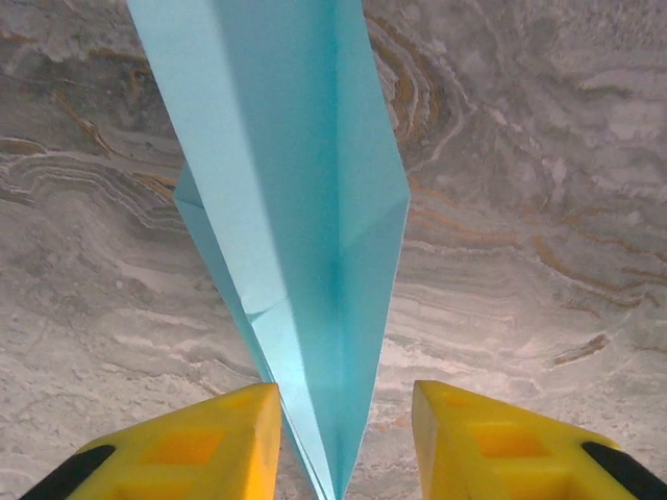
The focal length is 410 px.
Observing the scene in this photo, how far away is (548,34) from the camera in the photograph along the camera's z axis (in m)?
0.15

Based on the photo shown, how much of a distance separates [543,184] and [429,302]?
6.3 centimetres

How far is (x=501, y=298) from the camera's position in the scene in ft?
0.52

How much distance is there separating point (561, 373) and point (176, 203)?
0.16 meters

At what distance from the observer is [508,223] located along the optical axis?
15.5 cm

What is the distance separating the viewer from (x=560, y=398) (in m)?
0.16

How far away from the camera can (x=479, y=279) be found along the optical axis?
0.16m

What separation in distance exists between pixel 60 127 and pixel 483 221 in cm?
15.4

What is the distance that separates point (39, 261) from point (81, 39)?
0.08 metres

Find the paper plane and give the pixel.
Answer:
(302, 209)

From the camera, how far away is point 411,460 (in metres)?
0.16

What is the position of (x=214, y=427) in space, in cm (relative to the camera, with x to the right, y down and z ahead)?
(-2.2, 3.1, 7.0)

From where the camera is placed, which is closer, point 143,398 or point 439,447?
point 439,447

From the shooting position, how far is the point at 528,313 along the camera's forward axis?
0.16 m

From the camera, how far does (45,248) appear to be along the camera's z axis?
14.2cm

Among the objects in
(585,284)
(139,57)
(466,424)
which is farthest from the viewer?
(585,284)

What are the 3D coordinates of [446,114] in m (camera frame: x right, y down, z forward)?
(0.040, -0.050, 0.150)

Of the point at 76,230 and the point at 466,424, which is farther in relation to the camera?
the point at 76,230
